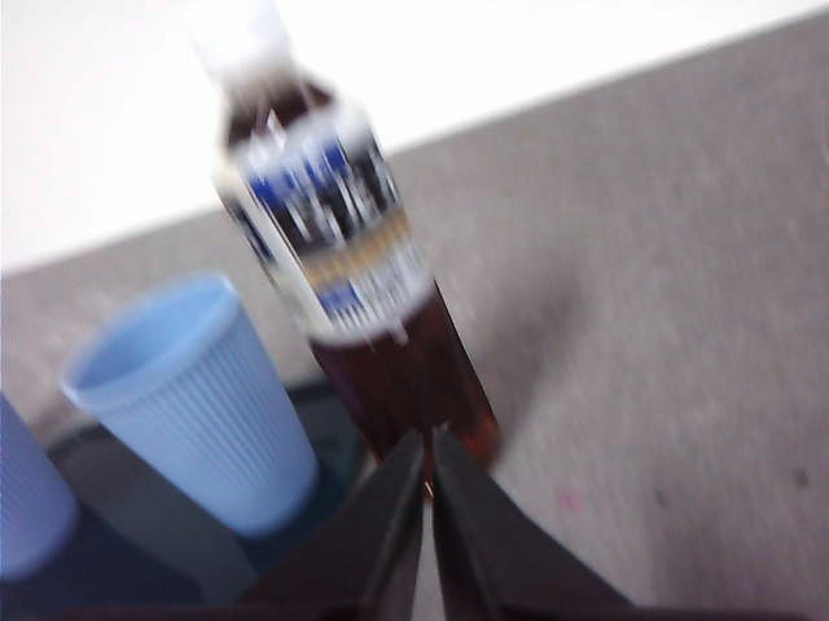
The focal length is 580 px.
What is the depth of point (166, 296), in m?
0.300
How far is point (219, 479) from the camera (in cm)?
26.7
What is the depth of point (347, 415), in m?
0.341
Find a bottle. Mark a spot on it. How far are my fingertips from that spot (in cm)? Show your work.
Where the fingertips would meet: pixel (429, 448), depth ≈ 12.3 cm
Bottle: pixel (303, 181), depth ≈ 19.5 cm
Ahead = object depth − fingertip depth = 19.5 − 12.3 = 7.2 cm
Right of the fingertips ≈ -4.1 cm
Down from the fingertips ≈ -7.2 cm
Straight-line distance = √(ahead² + right² + down²) = √(7.2² + (-4.1)² + (-7.2)²) = 11.0 cm
